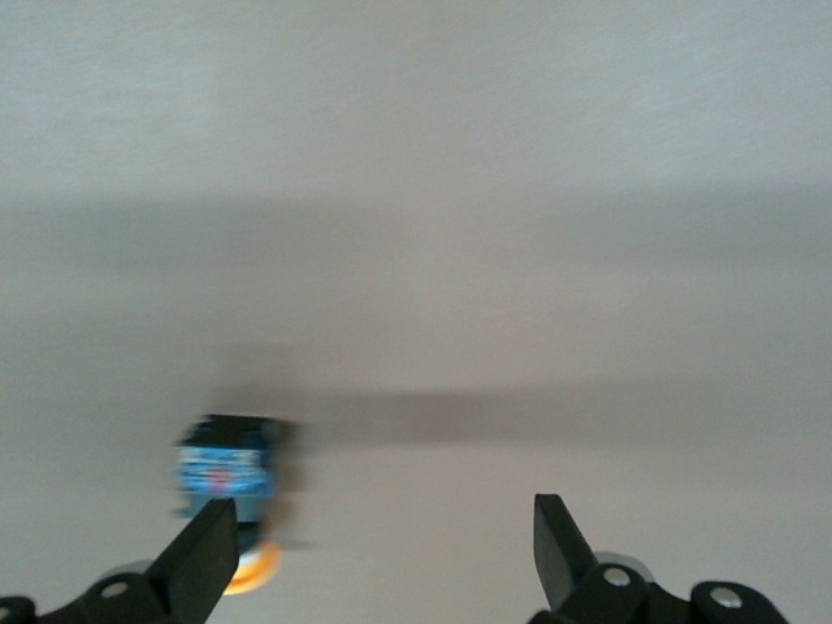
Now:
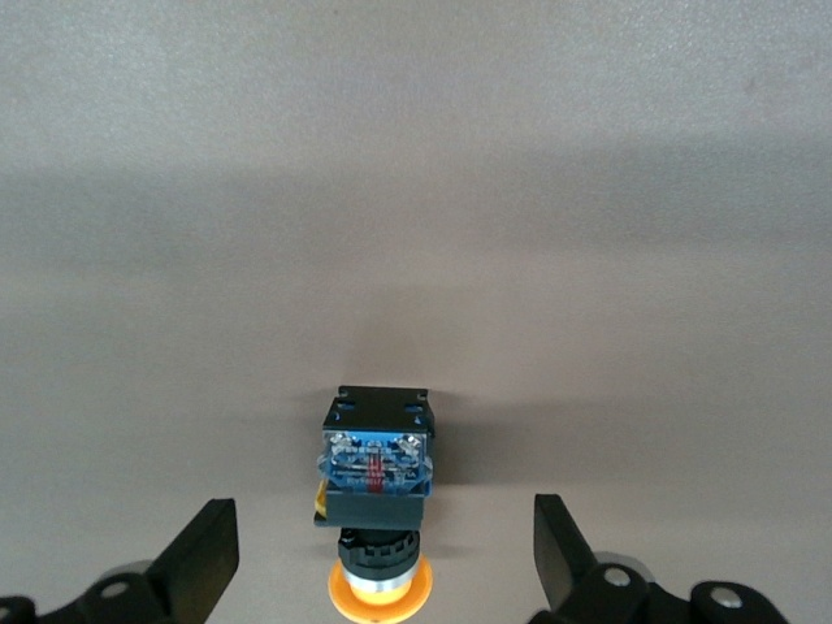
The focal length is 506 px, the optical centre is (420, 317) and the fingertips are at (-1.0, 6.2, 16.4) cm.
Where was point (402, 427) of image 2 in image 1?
[242, 445]
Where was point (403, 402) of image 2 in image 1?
[246, 427]
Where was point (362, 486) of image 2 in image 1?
[208, 488]
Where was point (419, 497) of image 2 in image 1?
[255, 496]
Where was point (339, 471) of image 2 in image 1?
[190, 476]
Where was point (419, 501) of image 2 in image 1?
[251, 499]
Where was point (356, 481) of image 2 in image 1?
[203, 484]
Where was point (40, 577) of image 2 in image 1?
out of view
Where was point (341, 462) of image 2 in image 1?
[191, 470]
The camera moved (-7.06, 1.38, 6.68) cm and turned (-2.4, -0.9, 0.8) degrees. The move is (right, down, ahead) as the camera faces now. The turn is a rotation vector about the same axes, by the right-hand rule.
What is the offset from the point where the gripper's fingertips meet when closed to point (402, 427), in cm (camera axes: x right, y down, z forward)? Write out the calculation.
Match in image 1: (242, 445)
Lens distortion: small
Corrected for the turn = (242, 445) rotated by (2.4, 0.9, -0.8) degrees = (254, 424)
Parallax in x = 254 − 402 = -148 px
Pixels from centre = 254 − 420 = -166 px
Depth = (focal length × move right − pixels from centre × move ahead) / parallax = (506 × (-7.06) − (-166) × 6.68) / (-148) = (-3572.36 − (-1108.88)) / (-148) = -2463.48 / (-148) = 16.6 cm
Right of the camera = (x − centre x) × depth / focal length = (402 − 420) × 16.6 / 506 = -0.6 cm
Down from the camera = (y − centre y) × depth / focal length = (427 − 317) × 16.6 / 506 = 3.6 cm
Offset = (right, down, depth) − fingertips = (-0.6, 3.6, 16.6) − (-1.0, 6.2, 16.4) = (0.4, -2.6, 0.2) cm
Would closing now pinch that exact spot? no
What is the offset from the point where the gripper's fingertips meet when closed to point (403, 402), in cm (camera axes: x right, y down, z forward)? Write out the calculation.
Match in image 1: (246, 427)
Lens distortion: small
Corrected for the turn = (246, 427) rotated by (2.4, 0.9, -0.8) degrees = (258, 407)
Parallax in x = 258 − 403 = -145 px
Pixels from centre = 258 − 420 = -162 px
Depth = (focal length × move right − pixels from centre × move ahead) / parallax = (506 × (-7.06) − (-162) × 6.68) / (-145) = (-3572.36 − (-1082.16)) / (-145) = -2490.2 / (-145) = 17.2 cm
Right of the camera = (x − centre x) × depth / focal length = (403 − 420) × 17.2 / 506 = -0.6 cm
Down from the camera = (y − centre y) × depth / focal length = (402 − 317) × 17.2 / 506 = 2.9 cm
Offset = (right, down, depth) − fingertips = (-0.6, 2.9, 17.2) − (-1.0, 6.2, 16.4) = (0.4, -3.3, 0.8) cm
Would closing now pinch that exact spot? no
